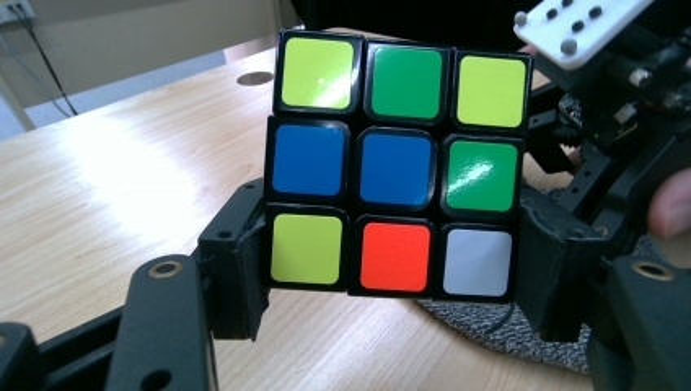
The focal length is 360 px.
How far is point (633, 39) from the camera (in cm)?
13.7
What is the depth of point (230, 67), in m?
0.507
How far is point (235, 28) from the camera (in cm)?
166.7
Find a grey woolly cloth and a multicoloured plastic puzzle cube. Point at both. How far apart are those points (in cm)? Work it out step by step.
Grey woolly cloth: at (471, 320), depth ≈ 17.8 cm
Multicoloured plastic puzzle cube: at (396, 126), depth ≈ 8.6 cm
Difference in the image plane ≈ 9.5 cm
Depth difference = 17.8 - 8.6 = 9.2 cm
Total distance = √(difference in the image plane² + depth difference²) = √(9.5² + 9.2²) = 13.2 cm
